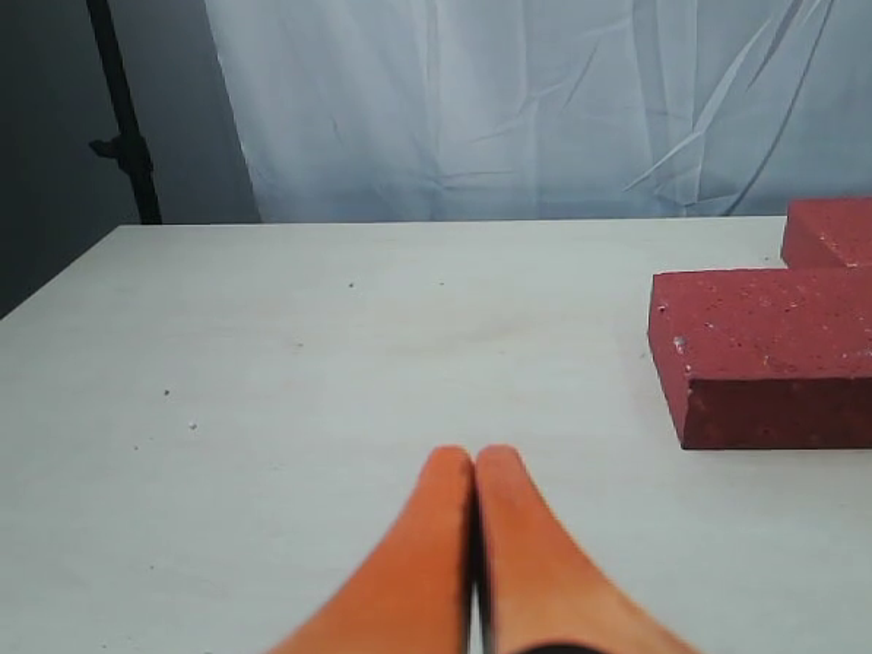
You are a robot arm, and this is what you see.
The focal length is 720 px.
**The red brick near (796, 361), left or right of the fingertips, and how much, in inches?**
7.0 inches right

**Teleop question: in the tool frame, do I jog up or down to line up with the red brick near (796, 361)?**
down

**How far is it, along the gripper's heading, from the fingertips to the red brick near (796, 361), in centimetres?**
roughly 25.5 centimetres

